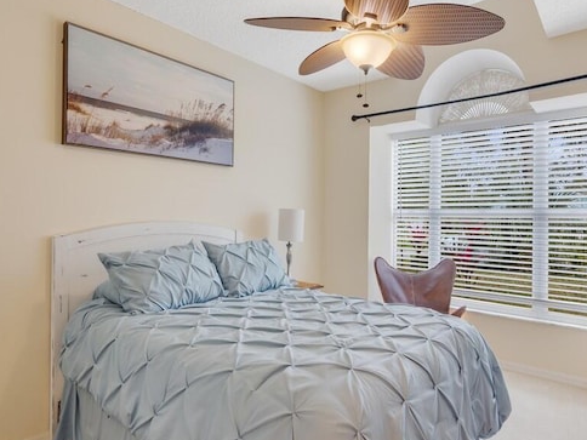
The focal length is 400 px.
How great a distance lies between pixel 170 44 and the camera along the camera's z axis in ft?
9.92

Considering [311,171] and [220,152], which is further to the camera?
[311,171]

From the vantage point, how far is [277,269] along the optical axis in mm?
2984

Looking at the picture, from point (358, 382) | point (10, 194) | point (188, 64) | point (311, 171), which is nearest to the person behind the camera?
point (358, 382)

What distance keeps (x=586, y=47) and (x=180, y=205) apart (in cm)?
318

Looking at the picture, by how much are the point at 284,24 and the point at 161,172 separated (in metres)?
1.46

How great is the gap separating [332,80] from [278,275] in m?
2.21

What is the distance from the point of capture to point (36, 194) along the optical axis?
237cm

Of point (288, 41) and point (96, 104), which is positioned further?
point (288, 41)

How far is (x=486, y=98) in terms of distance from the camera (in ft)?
12.2

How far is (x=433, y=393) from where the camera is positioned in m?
1.48

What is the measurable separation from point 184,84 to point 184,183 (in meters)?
0.75

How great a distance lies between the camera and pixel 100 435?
1960 mm

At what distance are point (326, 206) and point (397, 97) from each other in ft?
4.43

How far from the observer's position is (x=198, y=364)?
4.95 feet

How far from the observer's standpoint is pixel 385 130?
4.23 m

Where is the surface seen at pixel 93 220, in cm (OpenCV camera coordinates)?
(-126, 0, 261)

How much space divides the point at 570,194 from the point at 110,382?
11.6 feet

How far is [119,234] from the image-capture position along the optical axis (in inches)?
106

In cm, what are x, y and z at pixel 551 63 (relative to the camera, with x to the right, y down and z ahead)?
(195, -118, 298)

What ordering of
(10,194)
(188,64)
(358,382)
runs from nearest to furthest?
(358,382) < (10,194) < (188,64)

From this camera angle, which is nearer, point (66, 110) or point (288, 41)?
point (66, 110)

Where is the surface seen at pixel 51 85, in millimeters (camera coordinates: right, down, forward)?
(-1431, -798, 2435)
